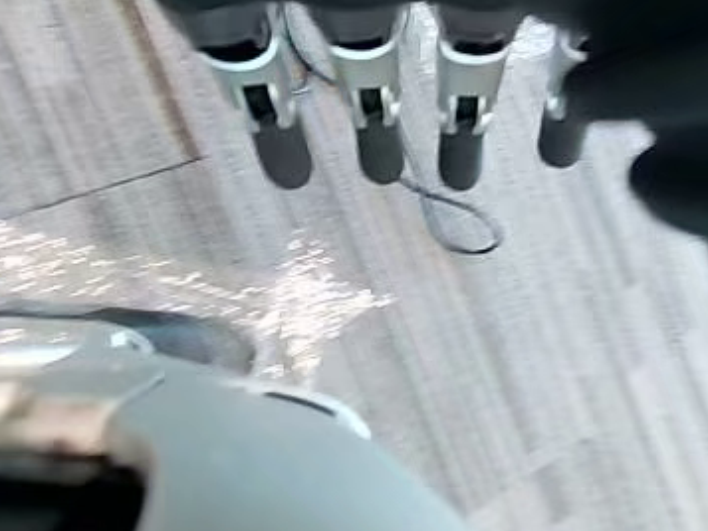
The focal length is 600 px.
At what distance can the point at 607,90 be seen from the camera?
0.063 m

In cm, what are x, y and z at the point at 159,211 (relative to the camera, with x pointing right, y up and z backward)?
(-17.1, 5.0, -55.4)

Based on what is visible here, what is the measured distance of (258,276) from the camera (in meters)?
0.573

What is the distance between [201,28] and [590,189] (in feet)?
2.106

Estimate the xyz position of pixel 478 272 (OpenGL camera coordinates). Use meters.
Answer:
(0.136, -0.007, -0.640)

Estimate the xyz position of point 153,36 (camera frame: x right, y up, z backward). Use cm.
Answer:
(-18.5, 21.4, -56.8)

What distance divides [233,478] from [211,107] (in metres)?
0.500

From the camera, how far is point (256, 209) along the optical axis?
0.572 meters

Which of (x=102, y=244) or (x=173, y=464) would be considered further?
(x=102, y=244)

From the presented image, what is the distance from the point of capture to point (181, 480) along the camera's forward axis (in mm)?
119

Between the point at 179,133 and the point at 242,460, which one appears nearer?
the point at 242,460

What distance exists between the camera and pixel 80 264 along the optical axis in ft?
1.792

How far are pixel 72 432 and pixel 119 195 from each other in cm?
42.0

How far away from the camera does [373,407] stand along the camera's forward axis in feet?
1.991

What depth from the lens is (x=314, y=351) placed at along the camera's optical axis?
589 mm

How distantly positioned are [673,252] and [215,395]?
699 mm

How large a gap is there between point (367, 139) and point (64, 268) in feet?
1.454

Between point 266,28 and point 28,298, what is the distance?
1.613ft

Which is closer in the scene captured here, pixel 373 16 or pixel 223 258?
pixel 373 16

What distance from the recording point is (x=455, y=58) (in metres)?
0.141

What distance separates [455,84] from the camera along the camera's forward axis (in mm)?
150
